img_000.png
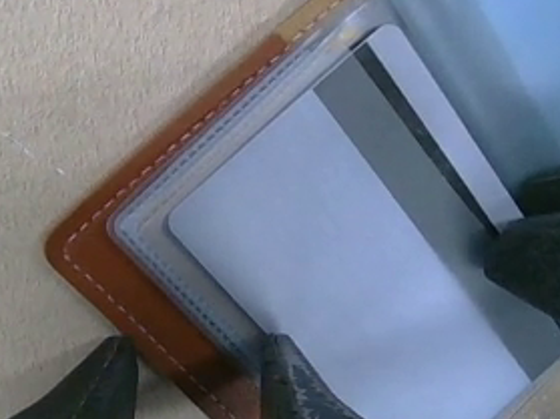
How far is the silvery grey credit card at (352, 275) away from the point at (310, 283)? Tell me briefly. Best guess: 0.9 centimetres.
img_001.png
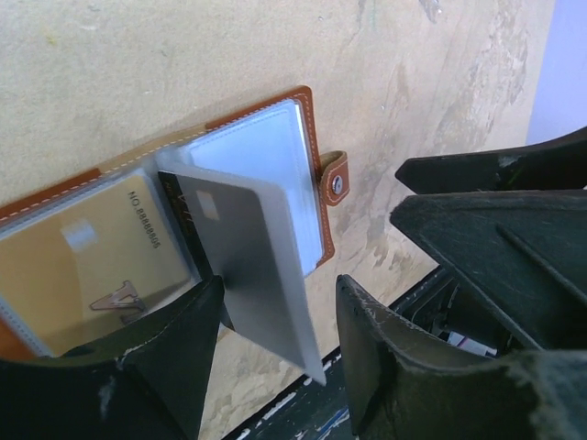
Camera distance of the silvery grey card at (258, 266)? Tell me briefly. Its depth is about 12.2 centimetres.
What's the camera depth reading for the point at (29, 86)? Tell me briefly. 10.5 centimetres or so.
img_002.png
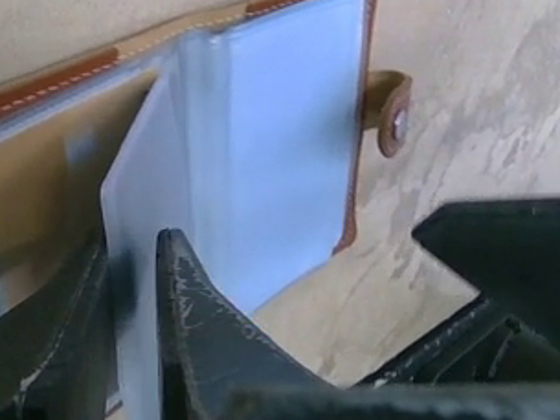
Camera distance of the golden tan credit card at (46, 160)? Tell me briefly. Roughly 14.6 centimetres.
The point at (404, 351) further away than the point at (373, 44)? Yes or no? Yes
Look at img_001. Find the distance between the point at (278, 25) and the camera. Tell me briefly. That's 16.4 centimetres.
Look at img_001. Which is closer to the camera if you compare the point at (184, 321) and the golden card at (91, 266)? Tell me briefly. The point at (184, 321) is in front.
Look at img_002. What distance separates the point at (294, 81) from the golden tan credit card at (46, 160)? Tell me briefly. Around 8.1 centimetres, point to point.
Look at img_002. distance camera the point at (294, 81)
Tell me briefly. Around 20.2 centimetres.
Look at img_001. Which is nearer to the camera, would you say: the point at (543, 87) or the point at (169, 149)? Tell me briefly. The point at (169, 149), by the look of it.
